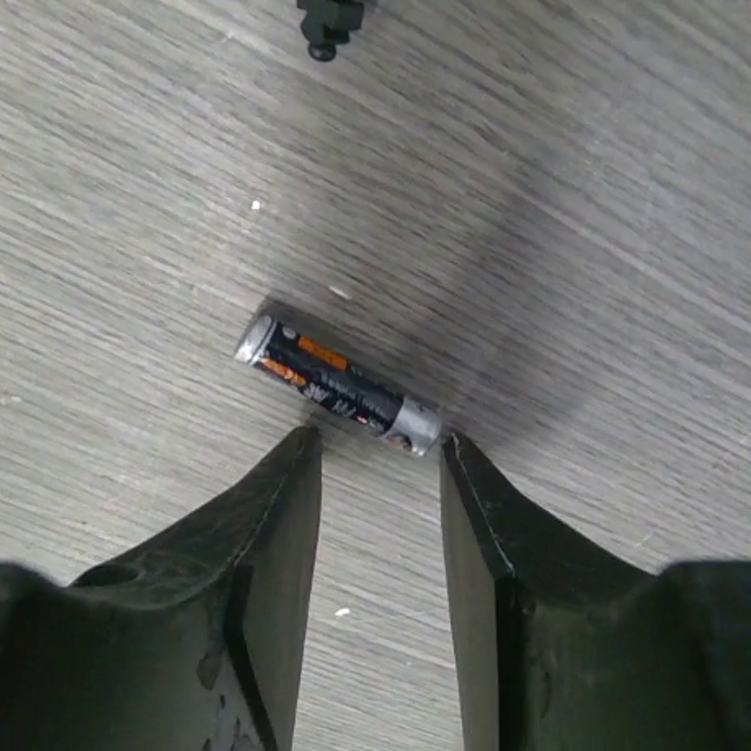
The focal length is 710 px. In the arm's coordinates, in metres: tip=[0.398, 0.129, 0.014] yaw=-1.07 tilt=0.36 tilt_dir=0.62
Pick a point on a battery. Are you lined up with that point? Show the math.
Battery: pixel (314, 368)
Going straight down, the gripper lands at: (378, 440)
Offset right in the image ≈ -0.012 m
Offset up in the image ≈ 0.019 m
Image right, in the arm's axes = (cos(yaw), sin(yaw)) = (cos(-1.07), sin(-1.07)) = (0.480, -0.877)
Image up, in the arm's axes = (-sin(yaw), cos(yaw)) = (0.877, 0.480)
Move = offset right × image right + offset up × image up = -0.012 × (0.480, -0.877) + 0.019 × (0.877, 0.480) = (0.011, 0.020) m
New position = tip + move = (0.398, 0.129) + (0.011, 0.020) = (0.409, 0.149) m
Length of the move = √(0.011² + 0.020²) = 0.023 m
Lined up (within 0.02 m)? 0.023 ≥ 0.02, so no
